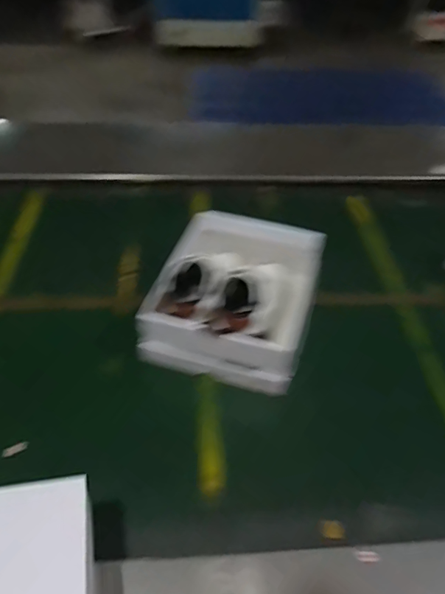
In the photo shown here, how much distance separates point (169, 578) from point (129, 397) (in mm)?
345

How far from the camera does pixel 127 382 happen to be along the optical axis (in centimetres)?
77.4

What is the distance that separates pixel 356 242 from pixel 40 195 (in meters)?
0.670

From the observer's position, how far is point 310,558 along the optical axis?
48.9 cm

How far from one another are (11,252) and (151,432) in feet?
1.406

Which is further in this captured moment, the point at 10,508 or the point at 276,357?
the point at 276,357

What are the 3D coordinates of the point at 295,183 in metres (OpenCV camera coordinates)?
(0.167, -0.260, 1.064)

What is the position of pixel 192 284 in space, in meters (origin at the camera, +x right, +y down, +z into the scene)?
(-0.042, -0.017, 0.655)

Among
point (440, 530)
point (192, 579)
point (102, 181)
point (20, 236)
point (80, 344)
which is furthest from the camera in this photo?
point (102, 181)

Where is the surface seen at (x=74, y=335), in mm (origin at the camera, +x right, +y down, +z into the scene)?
(-229, 60, 713)

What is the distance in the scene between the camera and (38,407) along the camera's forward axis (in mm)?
695

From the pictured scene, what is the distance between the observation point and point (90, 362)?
735 mm

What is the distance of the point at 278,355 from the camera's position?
0.635m

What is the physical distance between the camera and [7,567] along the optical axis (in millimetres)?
389

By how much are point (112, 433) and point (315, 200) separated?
2.232 feet

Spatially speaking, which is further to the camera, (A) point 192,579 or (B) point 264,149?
(B) point 264,149

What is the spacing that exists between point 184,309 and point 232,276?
3.23 inches

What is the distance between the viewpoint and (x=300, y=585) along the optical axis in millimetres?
472

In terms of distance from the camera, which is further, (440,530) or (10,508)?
(440,530)

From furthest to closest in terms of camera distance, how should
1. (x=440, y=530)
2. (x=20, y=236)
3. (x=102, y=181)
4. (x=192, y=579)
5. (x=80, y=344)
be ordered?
1. (x=102, y=181)
2. (x=20, y=236)
3. (x=80, y=344)
4. (x=440, y=530)
5. (x=192, y=579)

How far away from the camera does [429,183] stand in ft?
3.541

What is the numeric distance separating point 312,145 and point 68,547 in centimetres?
96.7

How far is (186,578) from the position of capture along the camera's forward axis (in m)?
0.476
